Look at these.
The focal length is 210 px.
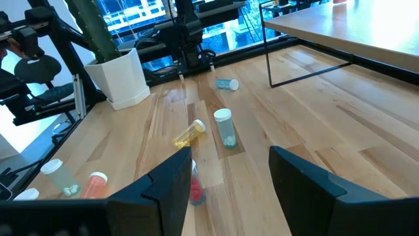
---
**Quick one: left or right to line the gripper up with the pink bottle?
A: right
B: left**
B: left

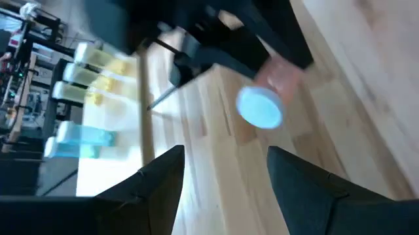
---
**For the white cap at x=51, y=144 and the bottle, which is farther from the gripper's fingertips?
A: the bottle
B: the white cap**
B: the white cap

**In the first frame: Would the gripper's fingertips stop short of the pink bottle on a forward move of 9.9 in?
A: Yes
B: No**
B: No

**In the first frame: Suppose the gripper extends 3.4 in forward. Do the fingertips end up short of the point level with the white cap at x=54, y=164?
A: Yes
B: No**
A: Yes

